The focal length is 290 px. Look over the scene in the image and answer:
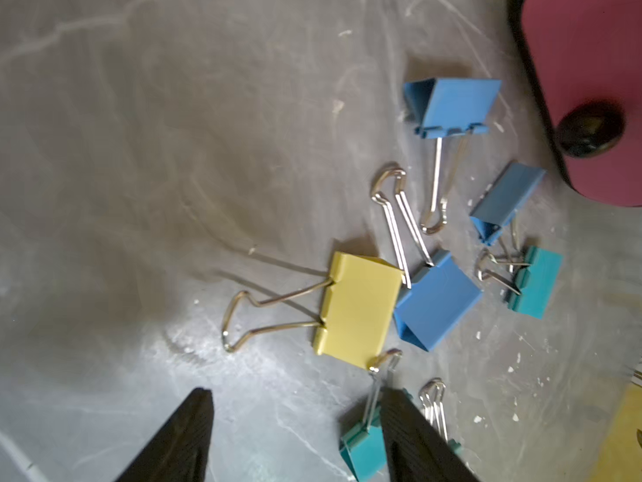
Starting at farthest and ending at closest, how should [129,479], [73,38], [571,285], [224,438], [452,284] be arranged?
[571,285]
[452,284]
[224,438]
[73,38]
[129,479]

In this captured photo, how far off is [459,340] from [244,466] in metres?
0.17

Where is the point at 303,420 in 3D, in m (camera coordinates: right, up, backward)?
(-0.011, -0.094, -0.164)

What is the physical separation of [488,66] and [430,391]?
0.684 ft

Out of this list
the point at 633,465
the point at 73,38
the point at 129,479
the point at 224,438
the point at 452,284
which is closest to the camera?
the point at 129,479

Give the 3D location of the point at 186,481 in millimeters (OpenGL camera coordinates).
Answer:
(-37, -61, -76)

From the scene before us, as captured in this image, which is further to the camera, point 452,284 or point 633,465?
point 633,465

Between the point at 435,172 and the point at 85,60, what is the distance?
16.9 centimetres

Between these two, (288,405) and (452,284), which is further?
(452,284)

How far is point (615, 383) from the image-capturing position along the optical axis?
0.51m

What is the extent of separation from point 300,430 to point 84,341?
11.9 centimetres

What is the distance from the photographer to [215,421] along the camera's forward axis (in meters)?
0.13

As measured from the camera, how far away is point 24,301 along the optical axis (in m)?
0.09

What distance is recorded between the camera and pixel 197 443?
0.261ft

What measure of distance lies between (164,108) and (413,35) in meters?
0.12

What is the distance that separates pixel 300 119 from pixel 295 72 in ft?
0.06

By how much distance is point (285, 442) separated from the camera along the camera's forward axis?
160 millimetres

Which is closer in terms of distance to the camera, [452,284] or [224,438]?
[224,438]

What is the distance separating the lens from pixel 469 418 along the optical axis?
27.1 centimetres

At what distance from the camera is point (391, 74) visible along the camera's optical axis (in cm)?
14.8

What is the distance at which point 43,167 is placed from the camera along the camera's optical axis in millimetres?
82

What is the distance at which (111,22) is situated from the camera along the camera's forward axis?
0.278 feet

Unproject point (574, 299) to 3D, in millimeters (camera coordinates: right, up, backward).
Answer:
(267, -59, -341)
